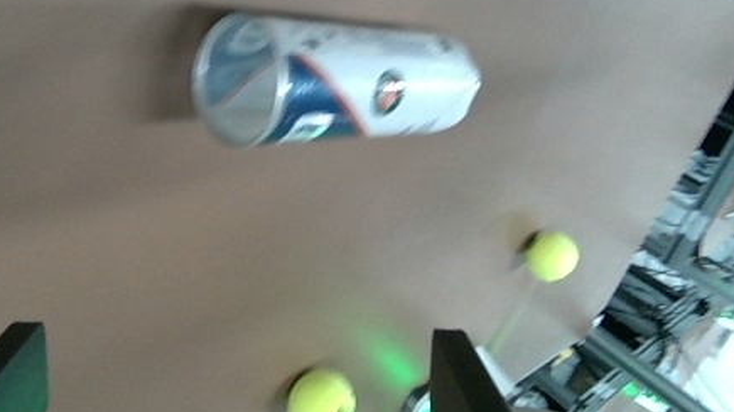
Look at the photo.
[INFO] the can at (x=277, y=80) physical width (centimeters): 7
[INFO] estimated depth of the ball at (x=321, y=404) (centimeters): 65
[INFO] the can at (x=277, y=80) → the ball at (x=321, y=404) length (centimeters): 43
